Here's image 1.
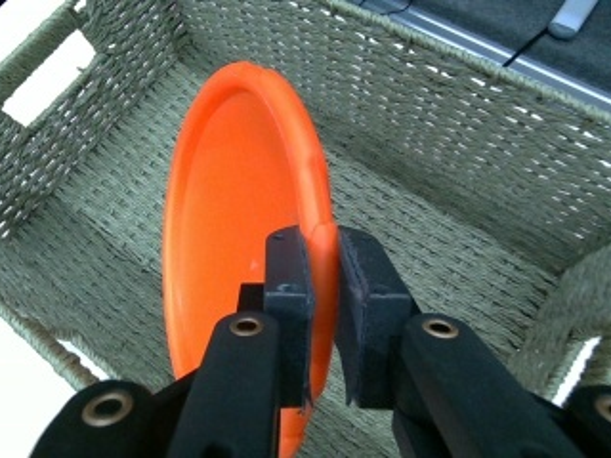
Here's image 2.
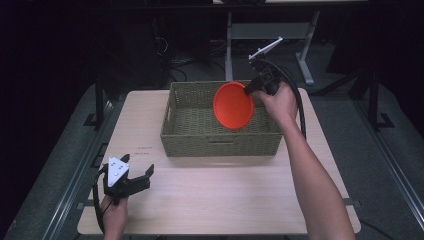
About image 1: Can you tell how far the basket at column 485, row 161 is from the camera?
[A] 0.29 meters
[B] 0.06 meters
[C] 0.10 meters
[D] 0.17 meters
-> A
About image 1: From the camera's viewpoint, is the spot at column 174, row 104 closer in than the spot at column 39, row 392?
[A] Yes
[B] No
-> B
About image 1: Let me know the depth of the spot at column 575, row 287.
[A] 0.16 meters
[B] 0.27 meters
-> B
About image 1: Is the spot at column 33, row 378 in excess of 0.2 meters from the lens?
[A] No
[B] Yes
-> B
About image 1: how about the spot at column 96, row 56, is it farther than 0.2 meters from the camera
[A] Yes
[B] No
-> A
